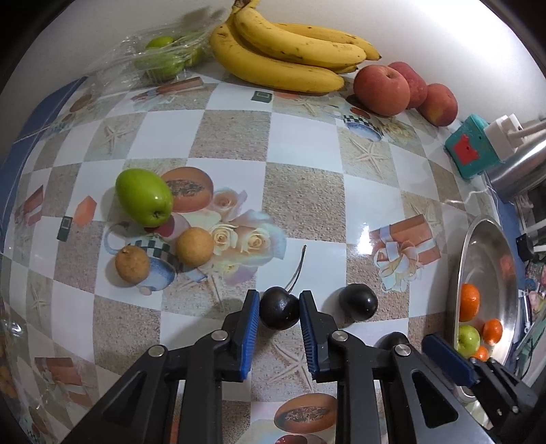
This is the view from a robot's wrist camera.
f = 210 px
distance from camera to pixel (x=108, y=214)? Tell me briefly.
13.5 cm or so.
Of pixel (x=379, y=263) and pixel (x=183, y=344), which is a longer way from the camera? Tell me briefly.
It's pixel (x=379, y=263).
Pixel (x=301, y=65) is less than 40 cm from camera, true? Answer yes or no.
Yes.
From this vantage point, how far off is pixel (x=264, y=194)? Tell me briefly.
About 15.7 cm.
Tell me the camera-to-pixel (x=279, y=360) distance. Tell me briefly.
Pixel (x=279, y=360) sits about 12.8 cm away.
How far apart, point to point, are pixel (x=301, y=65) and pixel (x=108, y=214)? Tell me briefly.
Roughly 24.3 cm in a straight line.
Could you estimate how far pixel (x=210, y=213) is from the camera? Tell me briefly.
It's about 14.8 cm away.
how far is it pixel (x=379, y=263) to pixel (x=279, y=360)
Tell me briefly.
They're about 10.8 cm apart.
